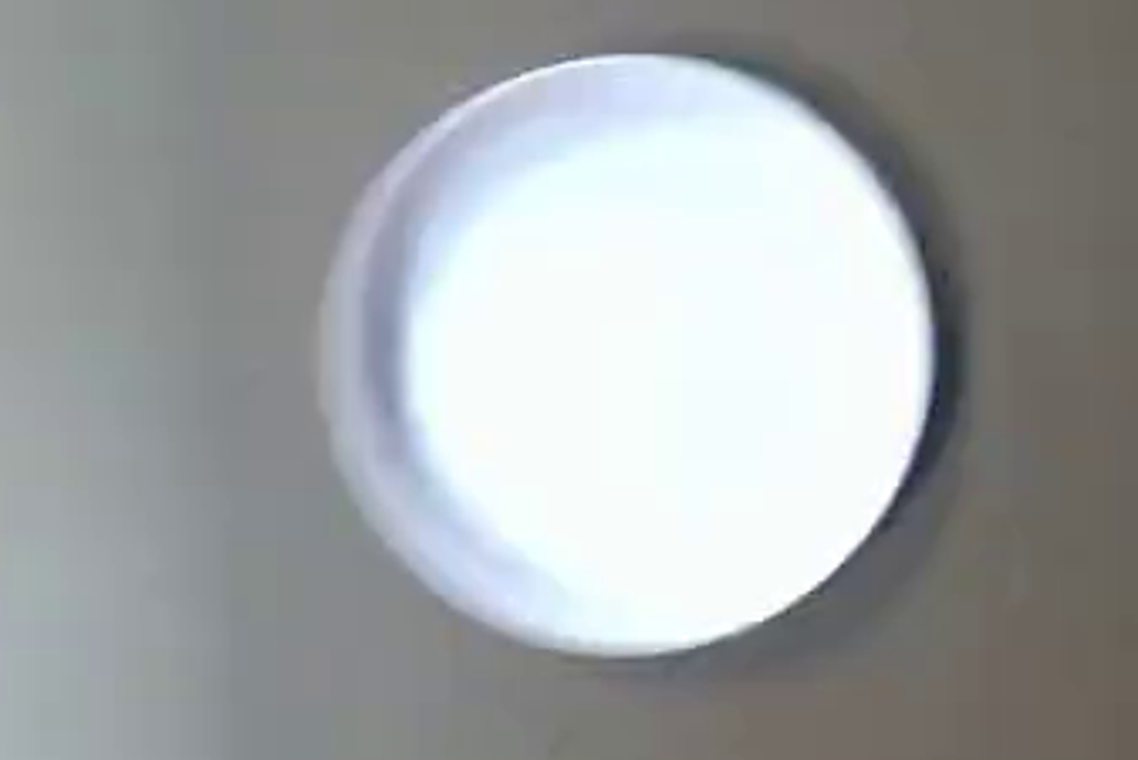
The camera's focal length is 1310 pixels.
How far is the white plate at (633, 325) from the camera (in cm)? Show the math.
Actual span ≈ 19.6 cm
Edge pixels: (411, 567), (839, 139)
Span in the image = sqrt((839 - 411)^2 + (567 - 139)^2) = 605 px
Distance = focal length * actual span / span in the image = 1310 * 19.6 / 605 = 42.4 cm
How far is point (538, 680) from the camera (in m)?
0.441
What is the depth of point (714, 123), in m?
0.421
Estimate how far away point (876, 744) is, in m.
0.448
